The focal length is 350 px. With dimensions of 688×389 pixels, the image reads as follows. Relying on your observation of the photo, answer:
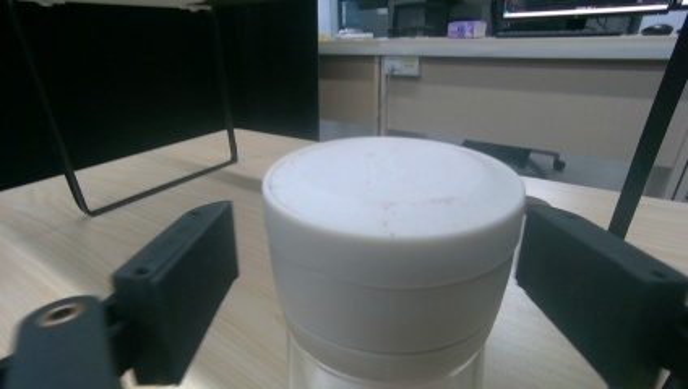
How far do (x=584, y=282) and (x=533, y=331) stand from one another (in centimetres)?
17.8

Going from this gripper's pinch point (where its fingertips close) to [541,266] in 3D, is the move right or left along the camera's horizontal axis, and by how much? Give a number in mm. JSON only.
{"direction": "right", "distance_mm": 41}

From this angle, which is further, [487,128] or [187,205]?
[487,128]

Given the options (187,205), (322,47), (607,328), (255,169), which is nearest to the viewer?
(607,328)

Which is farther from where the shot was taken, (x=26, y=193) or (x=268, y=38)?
(x=268, y=38)

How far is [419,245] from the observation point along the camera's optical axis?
0.07m

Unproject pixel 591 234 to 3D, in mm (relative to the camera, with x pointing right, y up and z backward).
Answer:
(55, -9, -78)

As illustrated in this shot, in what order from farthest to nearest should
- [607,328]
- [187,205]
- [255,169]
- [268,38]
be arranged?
[268,38]
[255,169]
[187,205]
[607,328]

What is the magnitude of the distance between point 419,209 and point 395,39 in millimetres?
1691

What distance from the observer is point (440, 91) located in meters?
1.57

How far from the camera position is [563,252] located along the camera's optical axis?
80 mm

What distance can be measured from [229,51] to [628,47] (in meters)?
1.45

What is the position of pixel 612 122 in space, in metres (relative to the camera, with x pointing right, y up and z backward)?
(0.937, 0.253, -1.221)

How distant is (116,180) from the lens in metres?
0.47

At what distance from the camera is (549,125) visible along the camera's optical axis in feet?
4.42

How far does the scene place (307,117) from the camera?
1547 millimetres

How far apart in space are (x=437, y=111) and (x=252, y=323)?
153.7 cm

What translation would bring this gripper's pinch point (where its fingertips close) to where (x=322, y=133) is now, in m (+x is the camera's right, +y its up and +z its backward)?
(-0.126, 0.352, -1.885)

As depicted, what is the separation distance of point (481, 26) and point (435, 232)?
176.1 centimetres

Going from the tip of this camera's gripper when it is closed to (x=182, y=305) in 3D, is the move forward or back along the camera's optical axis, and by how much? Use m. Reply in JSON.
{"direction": "back", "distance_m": 0.042}

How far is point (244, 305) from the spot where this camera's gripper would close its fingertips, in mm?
169

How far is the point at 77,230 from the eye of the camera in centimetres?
34.7

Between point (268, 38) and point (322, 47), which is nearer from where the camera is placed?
point (268, 38)

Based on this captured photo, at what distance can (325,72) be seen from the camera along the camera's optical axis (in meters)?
1.84

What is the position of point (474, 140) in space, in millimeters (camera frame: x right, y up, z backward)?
(578, 241, -1552)

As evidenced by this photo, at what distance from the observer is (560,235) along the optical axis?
0.08 m

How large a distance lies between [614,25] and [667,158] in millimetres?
655
